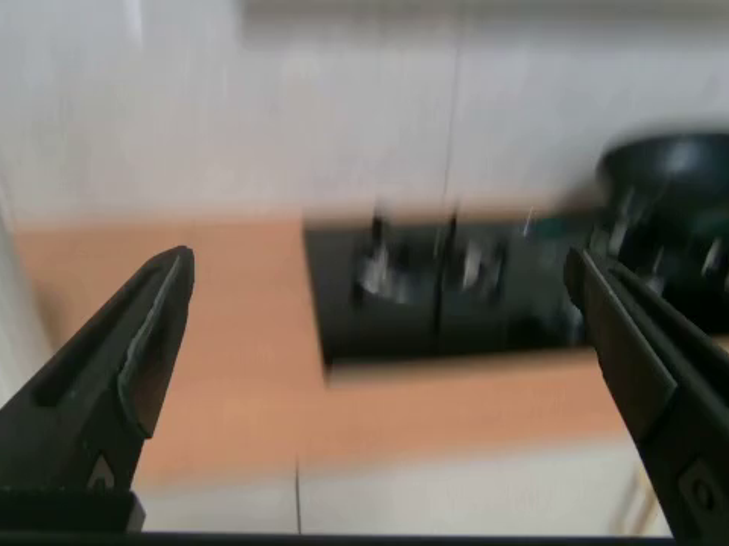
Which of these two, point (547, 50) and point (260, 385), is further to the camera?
point (547, 50)

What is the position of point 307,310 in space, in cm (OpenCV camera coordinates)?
(-7.2, 4.7, 61.9)

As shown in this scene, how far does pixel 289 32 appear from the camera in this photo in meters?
0.82

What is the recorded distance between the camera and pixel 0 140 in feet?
2.67

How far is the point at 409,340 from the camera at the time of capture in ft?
1.88

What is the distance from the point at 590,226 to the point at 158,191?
0.78m

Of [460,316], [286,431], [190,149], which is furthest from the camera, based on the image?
[190,149]

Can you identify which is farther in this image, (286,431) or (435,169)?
(435,169)

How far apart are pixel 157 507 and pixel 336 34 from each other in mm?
746

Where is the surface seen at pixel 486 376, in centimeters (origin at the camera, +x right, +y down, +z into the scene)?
(12.8, 11.0, 52.6)

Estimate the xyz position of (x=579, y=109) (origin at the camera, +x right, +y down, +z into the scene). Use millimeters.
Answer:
(427, -326, 996)

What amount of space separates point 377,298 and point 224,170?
44.4cm

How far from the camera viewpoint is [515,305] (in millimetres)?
647

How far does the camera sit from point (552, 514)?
626 millimetres

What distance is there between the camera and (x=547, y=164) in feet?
3.42

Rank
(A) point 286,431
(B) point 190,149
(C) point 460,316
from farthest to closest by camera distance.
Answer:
(B) point 190,149 > (C) point 460,316 > (A) point 286,431

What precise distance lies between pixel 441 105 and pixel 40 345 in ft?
2.50

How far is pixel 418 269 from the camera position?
707 millimetres

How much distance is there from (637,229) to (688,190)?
113 mm

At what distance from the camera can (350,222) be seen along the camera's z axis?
2.846 ft

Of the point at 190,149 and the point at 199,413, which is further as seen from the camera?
the point at 190,149

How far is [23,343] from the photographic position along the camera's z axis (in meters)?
0.42

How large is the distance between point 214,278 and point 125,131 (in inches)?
14.65
